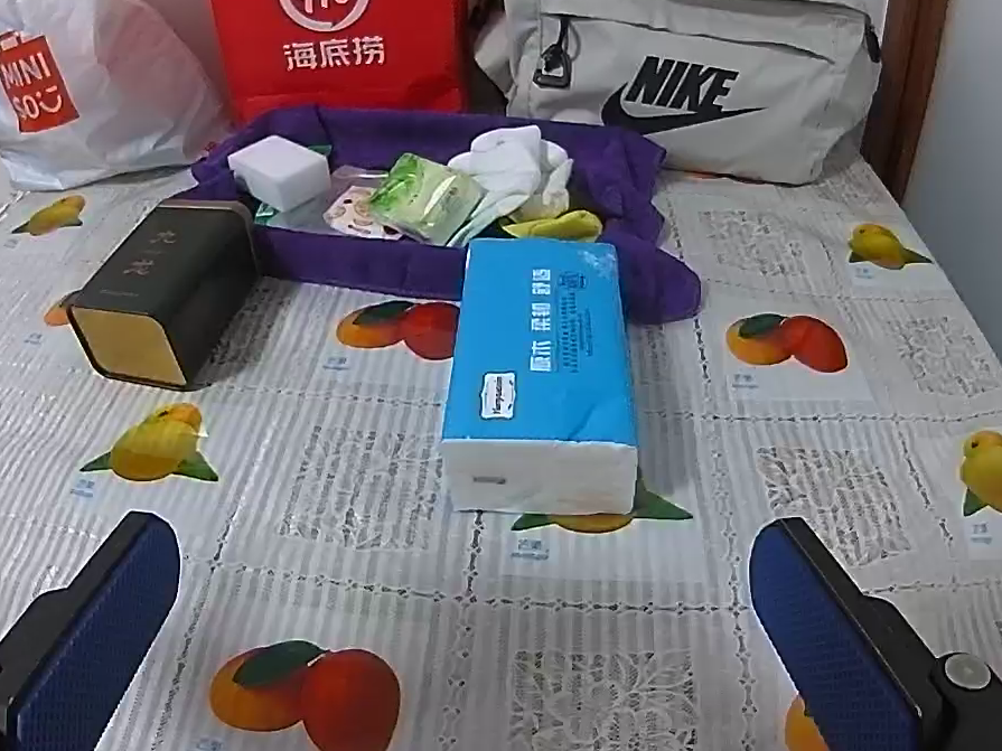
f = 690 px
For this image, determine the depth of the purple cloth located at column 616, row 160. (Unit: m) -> Depth: 0.528 m.
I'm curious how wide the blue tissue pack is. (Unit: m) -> Roughly 0.084 m.
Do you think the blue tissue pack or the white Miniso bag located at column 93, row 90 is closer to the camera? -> The nearer one is the blue tissue pack.
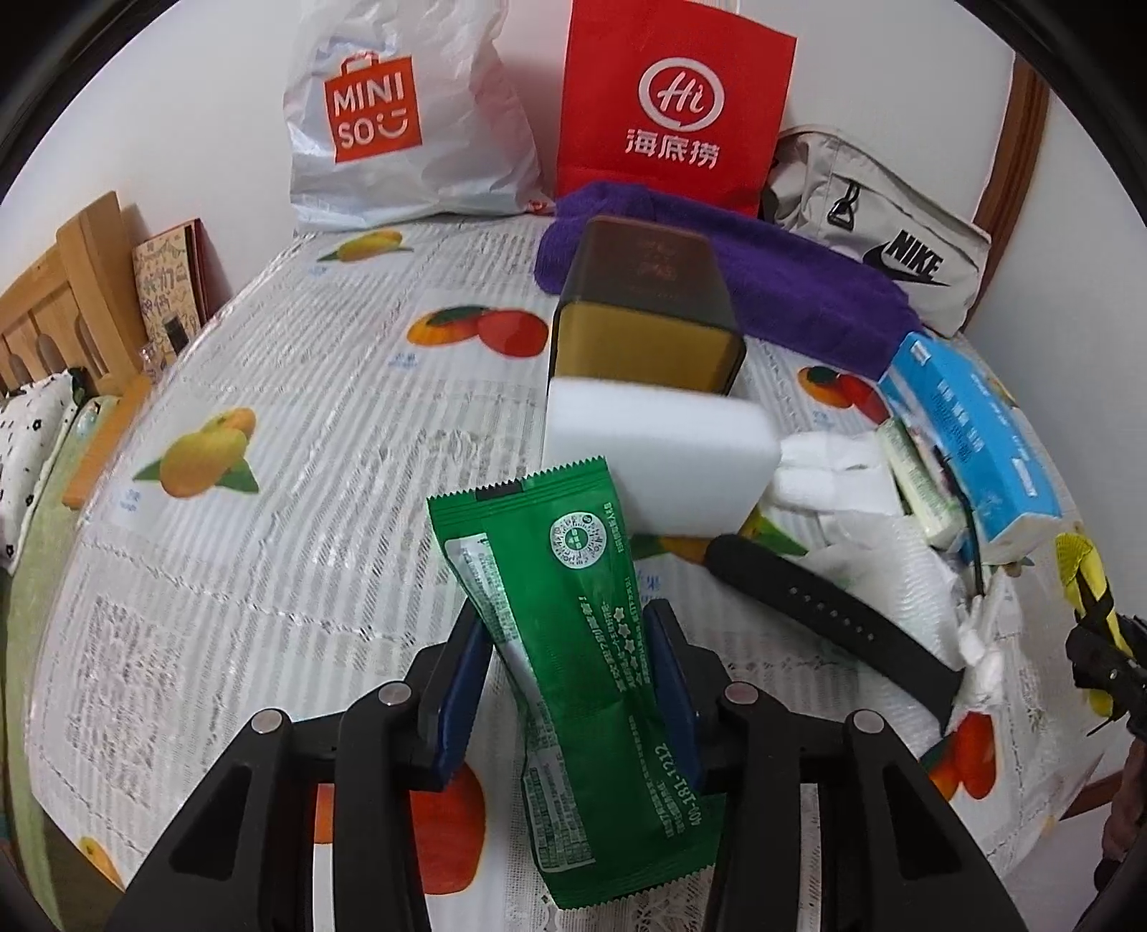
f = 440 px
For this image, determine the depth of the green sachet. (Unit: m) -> Depth: 0.113 m.
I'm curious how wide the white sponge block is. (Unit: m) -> Roughly 0.055 m.
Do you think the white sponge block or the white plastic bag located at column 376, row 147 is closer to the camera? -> The nearer one is the white sponge block.
